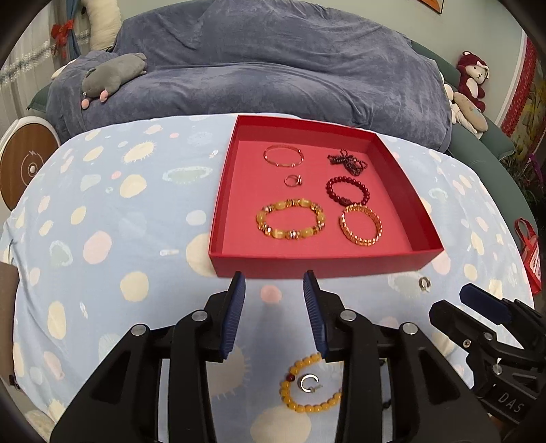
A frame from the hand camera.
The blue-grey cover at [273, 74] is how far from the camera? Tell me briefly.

Around 75.9 cm.

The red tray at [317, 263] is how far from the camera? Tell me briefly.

Around 16.8 cm.

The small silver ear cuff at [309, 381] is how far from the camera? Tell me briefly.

Around 13.9 cm.

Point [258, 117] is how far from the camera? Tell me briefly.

Around 29.9 cm.

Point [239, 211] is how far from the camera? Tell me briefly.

Around 24.2 cm.

